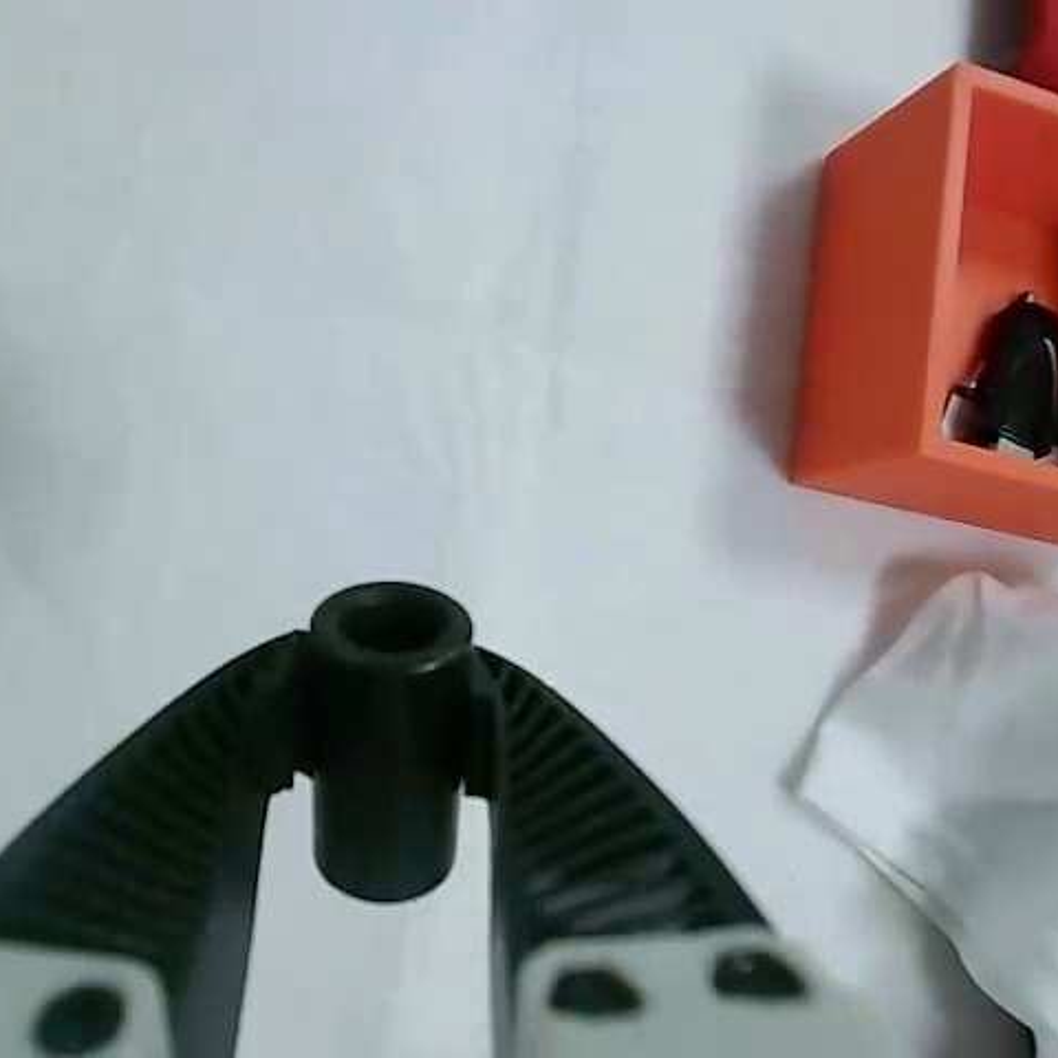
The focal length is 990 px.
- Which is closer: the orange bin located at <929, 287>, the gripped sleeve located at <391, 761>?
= gripped sleeve
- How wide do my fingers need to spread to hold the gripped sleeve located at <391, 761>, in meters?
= 0.022
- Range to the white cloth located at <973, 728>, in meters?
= 0.261
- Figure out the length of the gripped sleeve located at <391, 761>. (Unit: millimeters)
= 43
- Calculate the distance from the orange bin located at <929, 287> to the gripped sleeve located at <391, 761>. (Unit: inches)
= 7.4
